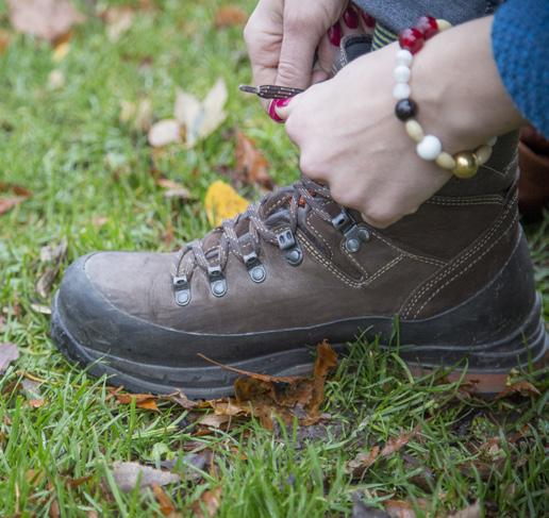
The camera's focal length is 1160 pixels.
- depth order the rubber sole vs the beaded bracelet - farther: The rubber sole
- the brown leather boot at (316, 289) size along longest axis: 27.6 centimeters
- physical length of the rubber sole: 27.8 centimeters
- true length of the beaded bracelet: 7.1 centimeters
